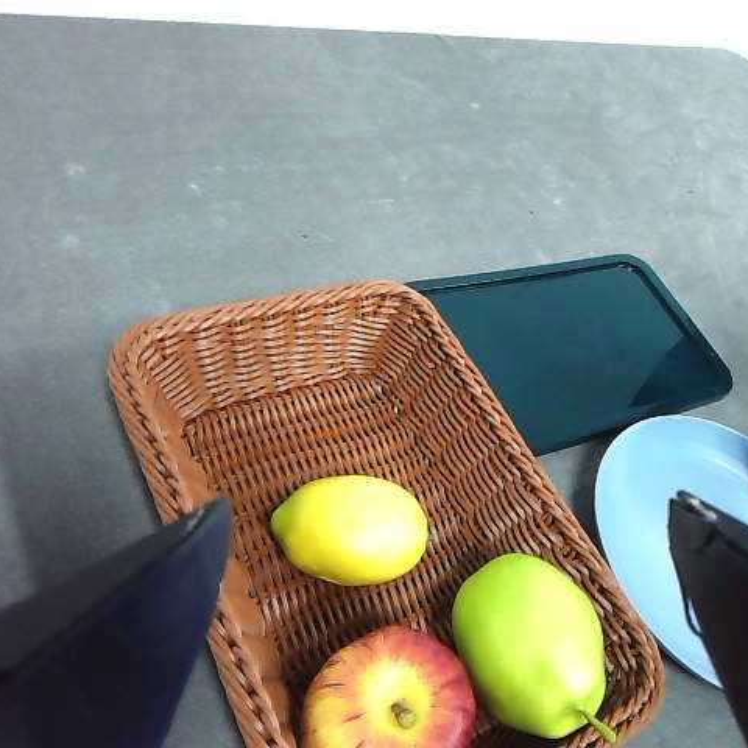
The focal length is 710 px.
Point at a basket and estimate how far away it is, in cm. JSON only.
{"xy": [256, 365], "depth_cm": 43.2}
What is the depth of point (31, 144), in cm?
52.2
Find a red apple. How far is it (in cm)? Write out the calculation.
Position in the image: (390, 689)
Endpoints: (309, 686), (472, 686)
Size in the image = 472 - 309 = 163 px
Actual size ≈ 7.0 cm
Distance from the camera = focal length × actual size / size in the image = 710 × 7.0 / 163 = 30.5 cm
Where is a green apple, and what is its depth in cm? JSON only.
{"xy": [530, 642], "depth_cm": 32.4}
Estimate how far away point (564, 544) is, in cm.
39.3
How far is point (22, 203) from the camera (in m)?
0.486
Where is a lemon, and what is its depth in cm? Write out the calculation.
Position in the image: (349, 529)
Endpoints: (271, 530), (429, 530)
Size in the image = 429 - 271 = 158 px
Actual size ≈ 8.0 cm
Distance from the camera = focal length × actual size / size in the image = 710 × 8.0 / 158 = 35.9 cm
